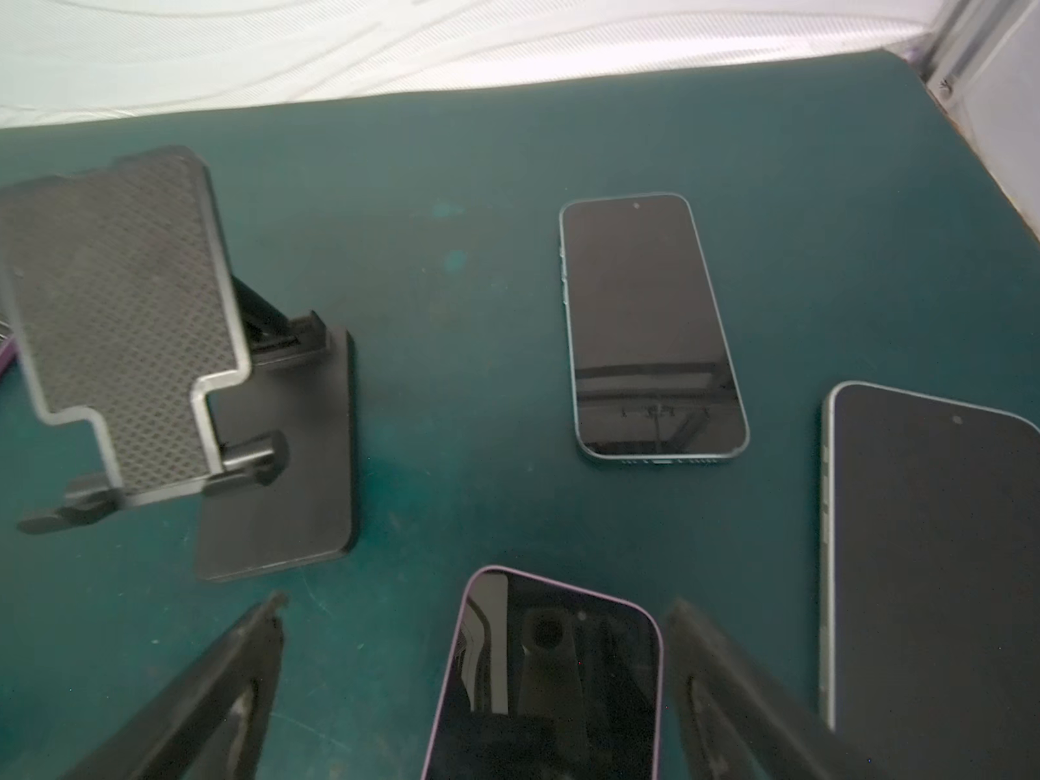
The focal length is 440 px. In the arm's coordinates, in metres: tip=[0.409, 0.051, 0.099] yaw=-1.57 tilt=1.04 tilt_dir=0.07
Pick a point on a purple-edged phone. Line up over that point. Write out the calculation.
Purple-edged phone: pixel (552, 689)
Going straight down, the gripper lands at: (495, 646)
Gap right in the image ≈ 0.019 m
Gap up in the image ≈ -0.012 m
Image right, in the arm's axes = (cos(yaw), sin(yaw)) = (cos(-1.57), sin(-1.57)) = (0.001, -1.000)
Image up, in the arm's axes = (-sin(yaw), cos(yaw)) = (1.000, 0.001)
Move = gap right × image right + gap up × image up = 0.019 × (0.001, -1.000) + (-0.012) × (1.000, 0.001) = (-0.012, -0.019) m
Target = tip + move = (0.409, 0.051) + (-0.012, -0.019) = (0.397, 0.032) m
Distance to move = √((-0.012)² + (-0.019)²) = 0.022 m
Already lined up (within 0.02 m)? 0.022 ≥ 0.02, so no
